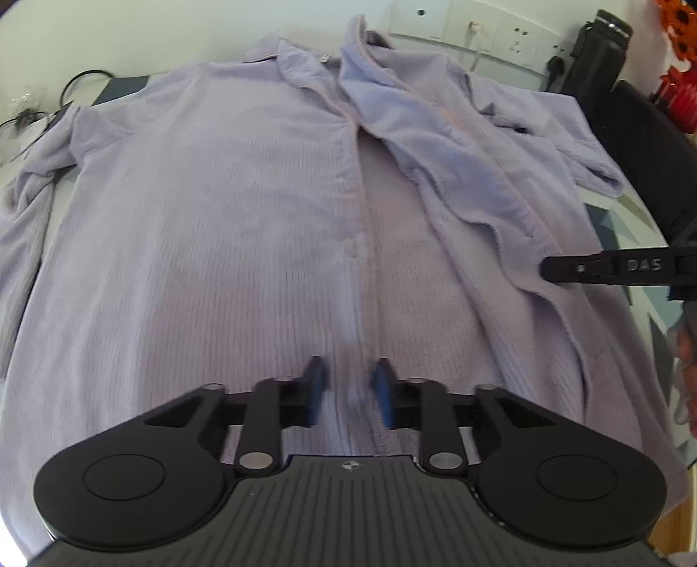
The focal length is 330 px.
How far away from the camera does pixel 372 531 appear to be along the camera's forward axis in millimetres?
42

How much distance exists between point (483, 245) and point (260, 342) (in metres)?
0.162

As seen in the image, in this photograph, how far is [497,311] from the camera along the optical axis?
0.187m

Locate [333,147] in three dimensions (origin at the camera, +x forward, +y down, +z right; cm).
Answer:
(25.8, -11.7, -1.5)

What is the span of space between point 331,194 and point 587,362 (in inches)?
8.26

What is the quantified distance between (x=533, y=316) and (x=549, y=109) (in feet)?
1.124

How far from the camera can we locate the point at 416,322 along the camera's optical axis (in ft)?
0.608

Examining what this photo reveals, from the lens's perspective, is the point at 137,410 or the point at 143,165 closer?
the point at 137,410

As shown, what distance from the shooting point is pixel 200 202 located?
0.215 m

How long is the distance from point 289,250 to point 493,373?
144 millimetres

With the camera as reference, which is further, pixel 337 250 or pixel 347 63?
pixel 347 63

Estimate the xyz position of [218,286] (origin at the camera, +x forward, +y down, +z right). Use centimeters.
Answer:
(18.0, 0.0, -7.8)

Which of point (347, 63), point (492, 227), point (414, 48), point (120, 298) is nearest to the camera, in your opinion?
point (120, 298)

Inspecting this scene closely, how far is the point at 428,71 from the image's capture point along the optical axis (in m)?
0.341

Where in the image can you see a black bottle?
(597, 47)

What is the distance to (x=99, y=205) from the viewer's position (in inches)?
8.08

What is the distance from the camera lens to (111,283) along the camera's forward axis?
17.2 centimetres

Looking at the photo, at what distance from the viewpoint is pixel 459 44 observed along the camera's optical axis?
372mm
